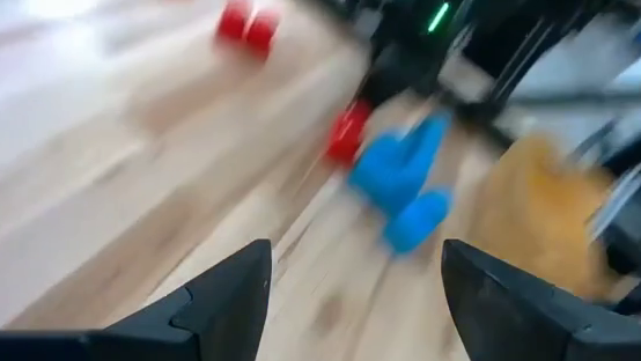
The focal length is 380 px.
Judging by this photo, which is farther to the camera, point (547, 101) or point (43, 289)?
point (547, 101)

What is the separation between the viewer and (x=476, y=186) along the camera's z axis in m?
0.496

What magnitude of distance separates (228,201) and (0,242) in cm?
14.5

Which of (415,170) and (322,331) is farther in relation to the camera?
(415,170)

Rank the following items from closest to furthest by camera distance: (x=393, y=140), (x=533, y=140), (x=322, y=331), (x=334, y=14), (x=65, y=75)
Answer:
(x=322, y=331)
(x=65, y=75)
(x=393, y=140)
(x=533, y=140)
(x=334, y=14)

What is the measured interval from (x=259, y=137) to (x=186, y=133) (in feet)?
0.228

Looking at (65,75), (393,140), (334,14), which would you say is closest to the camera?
(65,75)

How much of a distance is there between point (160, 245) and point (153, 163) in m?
0.072

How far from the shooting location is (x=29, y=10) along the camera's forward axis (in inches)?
13.08

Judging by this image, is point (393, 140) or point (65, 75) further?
point (393, 140)

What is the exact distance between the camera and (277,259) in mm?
298

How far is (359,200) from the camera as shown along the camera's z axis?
1.249 ft

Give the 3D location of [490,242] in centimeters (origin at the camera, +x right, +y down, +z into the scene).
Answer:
(18.0, 6.6, 39.2)

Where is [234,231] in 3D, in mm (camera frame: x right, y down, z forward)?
(-68, 41, 295)

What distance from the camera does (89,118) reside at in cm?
29.7

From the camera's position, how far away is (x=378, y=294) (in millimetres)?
321

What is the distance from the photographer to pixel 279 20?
1.698 ft

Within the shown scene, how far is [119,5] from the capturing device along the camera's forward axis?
390 mm

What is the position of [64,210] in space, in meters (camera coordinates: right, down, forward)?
(-0.169, 0.020, 0.248)

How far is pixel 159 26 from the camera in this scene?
400mm

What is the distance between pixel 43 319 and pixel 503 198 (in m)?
0.395

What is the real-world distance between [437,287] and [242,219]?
199 mm

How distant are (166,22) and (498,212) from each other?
0.404 meters
